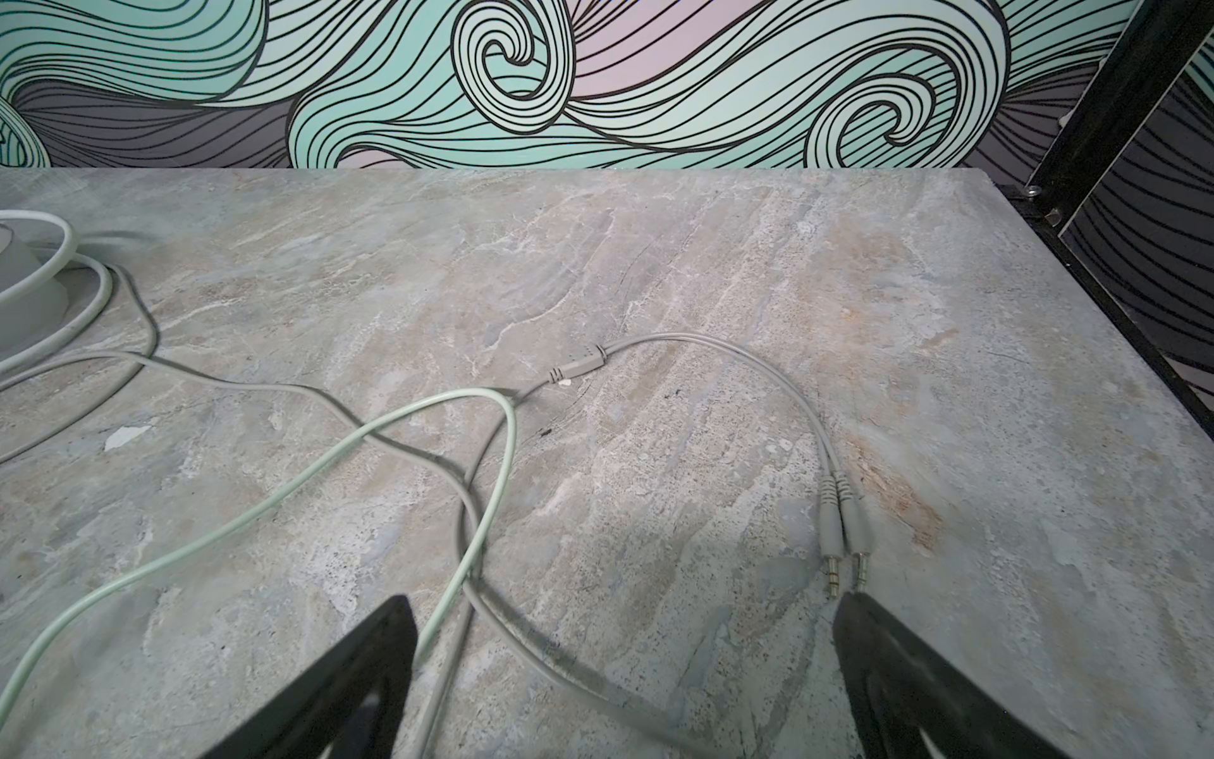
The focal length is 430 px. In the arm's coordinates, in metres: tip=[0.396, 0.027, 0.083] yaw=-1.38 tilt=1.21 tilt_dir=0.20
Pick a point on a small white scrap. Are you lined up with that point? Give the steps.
Small white scrap: pixel (124, 433)
Where the gripper would land if it went straight down: (628, 685)
Offset right in the picture ~ -0.285 m
Offset up in the picture ~ 0.116 m
Picture right, in the arm's axes = (cos(yaw), sin(yaw)) = (cos(-1.38), sin(-1.38)) = (0.190, -0.982)
Picture up, in the arm's axes = (-sin(yaw), cos(yaw)) = (0.982, 0.190)
Move = offset right * picture right + offset up * picture up = -0.285 * (0.190, -0.982) + 0.116 * (0.982, 0.190) = (0.060, 0.302) m
Goal = tip + move = (0.396, 0.027) + (0.060, 0.302) = (0.456, 0.329) m
Length of the move = sqrt(0.060**2 + 0.302**2) = 0.308 m
Lined up (within 0.02 m)? 0.308 >= 0.02, so no
